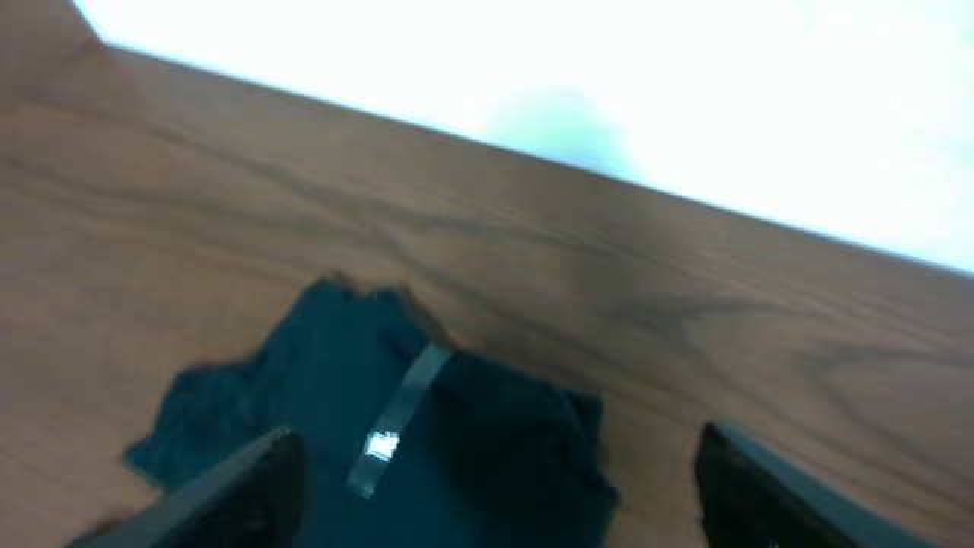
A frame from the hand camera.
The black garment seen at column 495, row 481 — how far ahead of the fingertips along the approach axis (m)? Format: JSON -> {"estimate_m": 0.089}
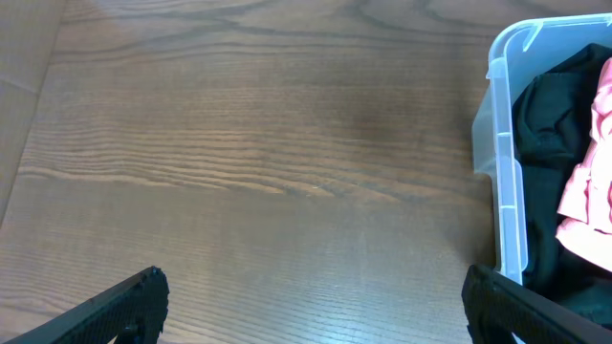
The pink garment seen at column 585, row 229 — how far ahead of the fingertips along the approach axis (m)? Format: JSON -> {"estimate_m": 0.115}
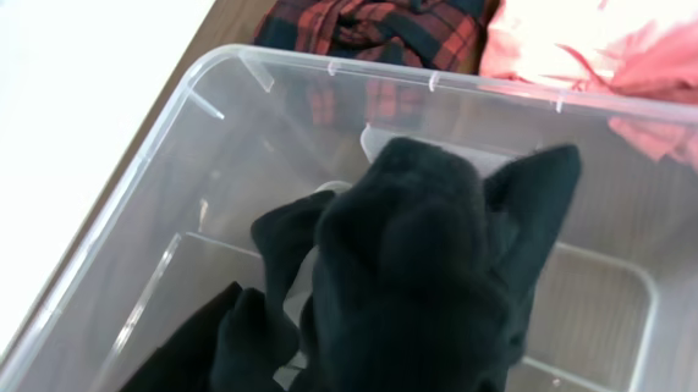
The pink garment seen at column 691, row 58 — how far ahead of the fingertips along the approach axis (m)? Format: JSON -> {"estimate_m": 0.175}
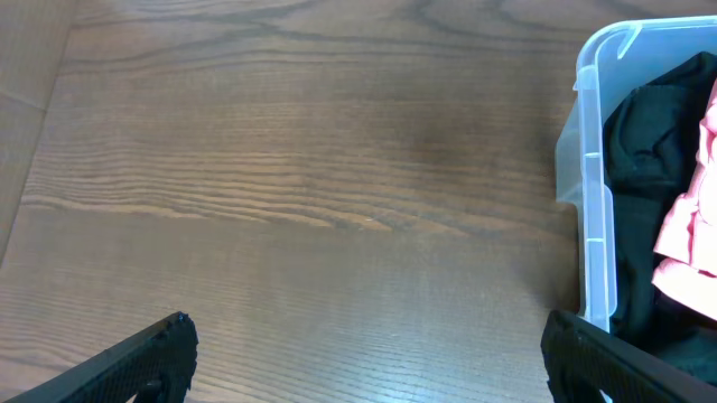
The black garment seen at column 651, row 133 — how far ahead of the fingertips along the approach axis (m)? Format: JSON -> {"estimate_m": 0.176}
